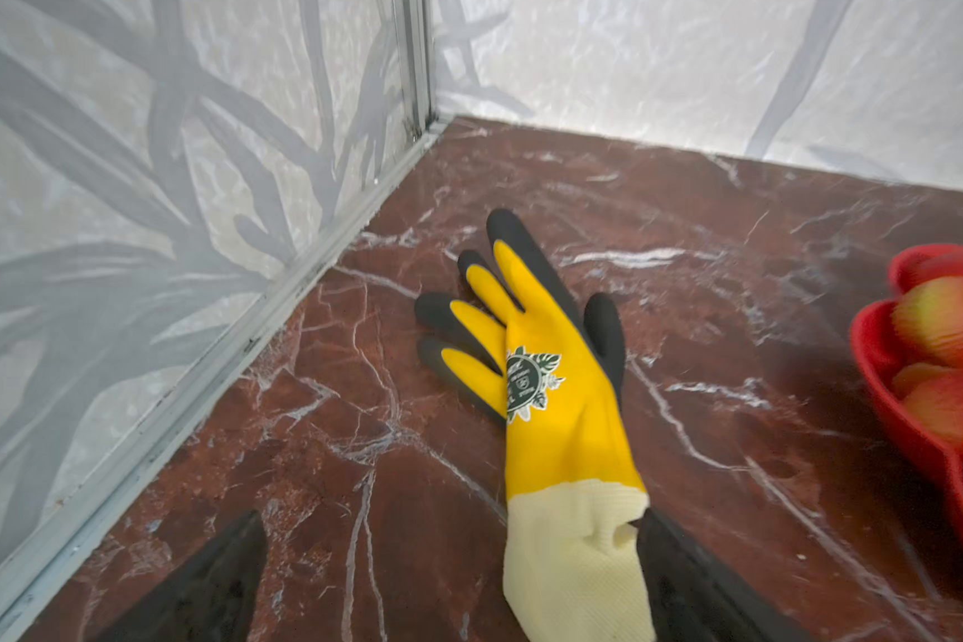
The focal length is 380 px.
**How far off are the gripper fingertips from the yellow-and-black glove located at (549, 361)? [millimeters]**
108 mm.

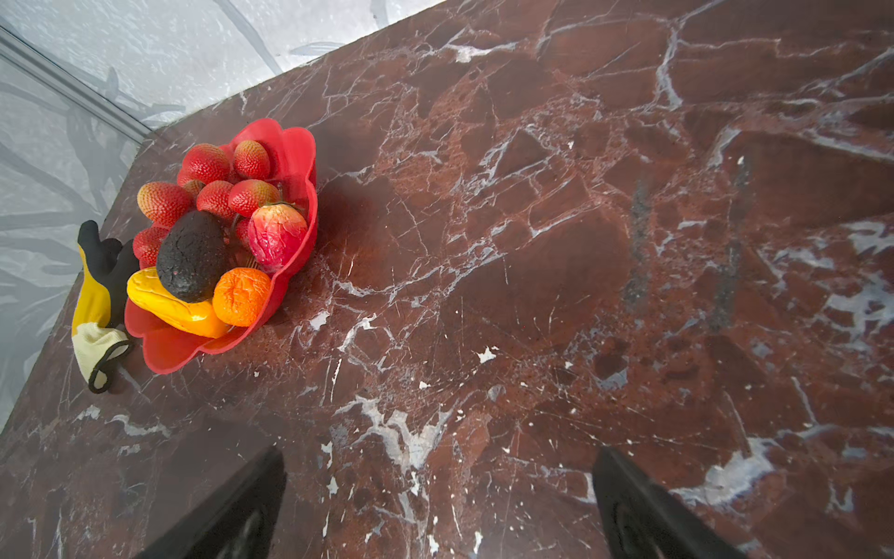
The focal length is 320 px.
**How far off are the gripper fingertips from the bowl located at (294, 145)? [millimeters]**
326 mm.

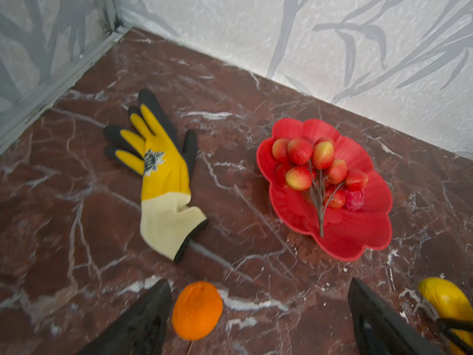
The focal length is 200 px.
**How far off are the gripper fingertips from the yellow-and-black glove? [millimeters]**
201 mm.

